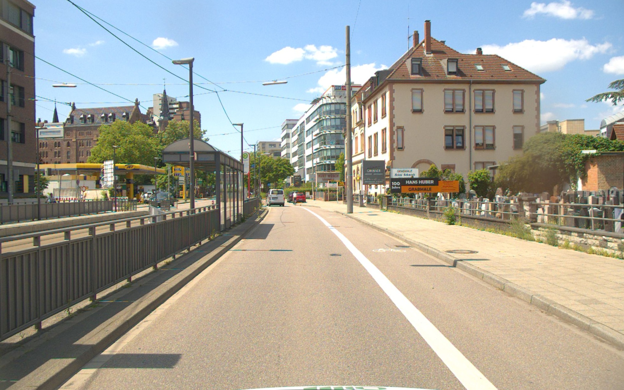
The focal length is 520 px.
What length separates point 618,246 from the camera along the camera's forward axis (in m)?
10.6

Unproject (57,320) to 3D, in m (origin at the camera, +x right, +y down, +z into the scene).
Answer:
(-2.82, 1.34, 5.70)

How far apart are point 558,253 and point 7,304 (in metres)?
10.5

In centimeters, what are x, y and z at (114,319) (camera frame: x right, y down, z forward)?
(-225, 135, 581)

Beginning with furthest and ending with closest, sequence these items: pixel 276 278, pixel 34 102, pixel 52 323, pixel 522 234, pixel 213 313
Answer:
pixel 34 102
pixel 522 234
pixel 276 278
pixel 213 313
pixel 52 323

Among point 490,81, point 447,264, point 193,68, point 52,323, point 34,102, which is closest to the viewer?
point 52,323

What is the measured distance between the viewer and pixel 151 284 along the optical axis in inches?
317

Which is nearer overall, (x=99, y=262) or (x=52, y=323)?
(x=52, y=323)

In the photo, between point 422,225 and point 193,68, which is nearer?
point 193,68

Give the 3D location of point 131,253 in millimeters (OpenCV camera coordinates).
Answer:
(-2866, 909, 8091)

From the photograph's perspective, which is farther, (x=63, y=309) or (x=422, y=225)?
(x=422, y=225)

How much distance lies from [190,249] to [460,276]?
20.2 feet

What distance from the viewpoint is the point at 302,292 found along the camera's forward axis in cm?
793

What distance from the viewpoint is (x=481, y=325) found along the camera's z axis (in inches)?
239

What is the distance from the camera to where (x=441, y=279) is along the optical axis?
925cm

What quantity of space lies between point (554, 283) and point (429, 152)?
42.7 metres

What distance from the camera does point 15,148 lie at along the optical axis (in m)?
43.0

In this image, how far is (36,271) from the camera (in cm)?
517

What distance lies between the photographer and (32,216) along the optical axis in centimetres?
2699

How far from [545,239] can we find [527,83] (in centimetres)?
4126

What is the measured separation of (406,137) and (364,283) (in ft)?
138

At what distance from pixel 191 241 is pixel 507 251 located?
24.4 feet

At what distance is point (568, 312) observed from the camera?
6594 mm
